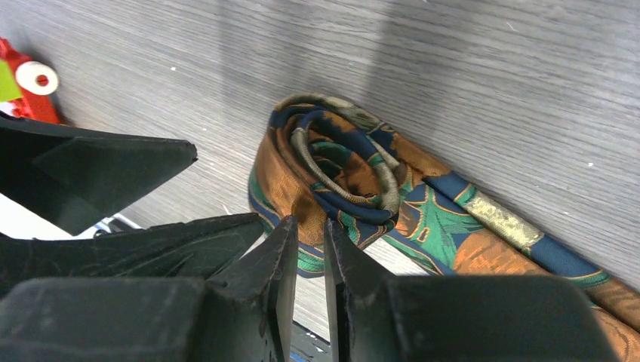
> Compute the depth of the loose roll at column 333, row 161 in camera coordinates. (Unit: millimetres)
162 mm
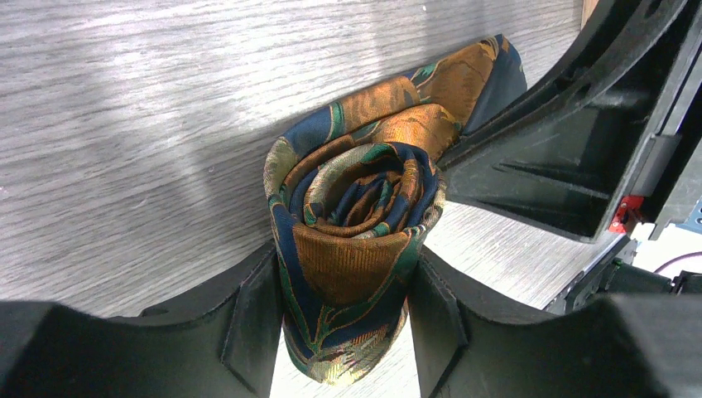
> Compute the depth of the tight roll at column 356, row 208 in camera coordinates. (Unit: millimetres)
124 mm
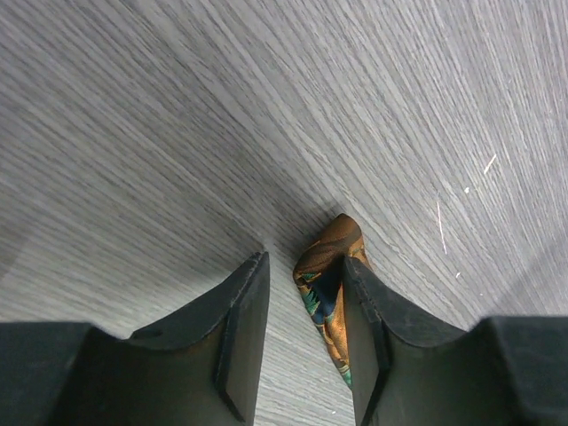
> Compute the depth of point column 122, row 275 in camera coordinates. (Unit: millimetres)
130 mm
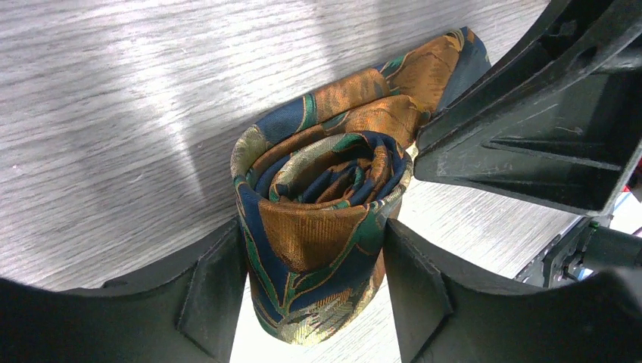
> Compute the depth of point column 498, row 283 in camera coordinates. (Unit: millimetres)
71 mm
